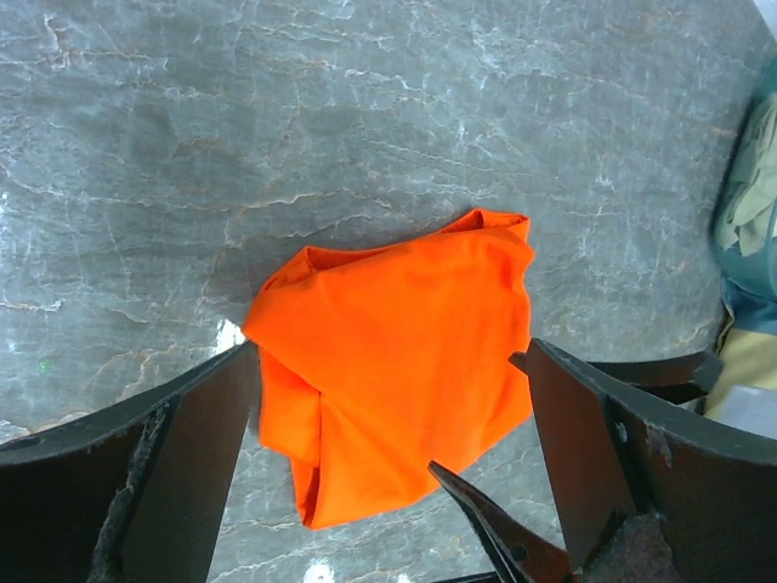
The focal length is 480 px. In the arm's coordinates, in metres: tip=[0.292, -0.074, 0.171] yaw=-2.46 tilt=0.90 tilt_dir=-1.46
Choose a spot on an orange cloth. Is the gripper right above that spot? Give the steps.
Orange cloth: at (386, 343)
Where the gripper would land: (265, 301)
Error right in the picture ≈ 0.076 m
Error up in the picture ≈ -0.035 m
Picture right, in the arm's axes = (cos(yaw), sin(yaw)) = (cos(-2.46), sin(-2.46)) = (-0.777, -0.630)
Picture up, in the arm's axes = (-sin(yaw), cos(yaw)) = (0.630, -0.777)
Move = error right * picture right + error up * picture up = 0.076 * (-0.777, -0.630) + (-0.035) * (0.630, -0.777) = (-0.081, -0.021) m
Target = tip + move = (0.292, -0.074) + (-0.081, -0.021) = (0.211, -0.095) m
Length of the move = sqrt((-0.081)^2 + (-0.021)^2) = 0.084 m
Lined up (within 0.02 m)? 0.084 >= 0.02, so no
